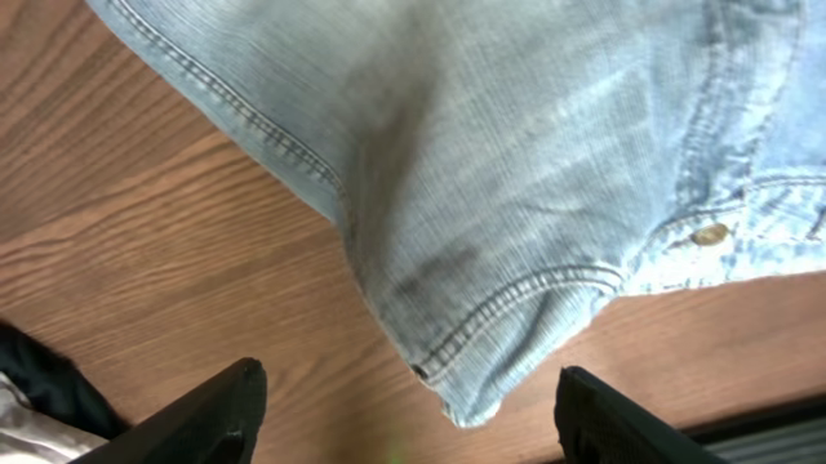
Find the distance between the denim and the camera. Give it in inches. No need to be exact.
7 inches

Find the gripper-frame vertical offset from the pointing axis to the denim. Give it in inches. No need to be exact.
1 inch up

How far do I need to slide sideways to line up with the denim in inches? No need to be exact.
2 inches to the right

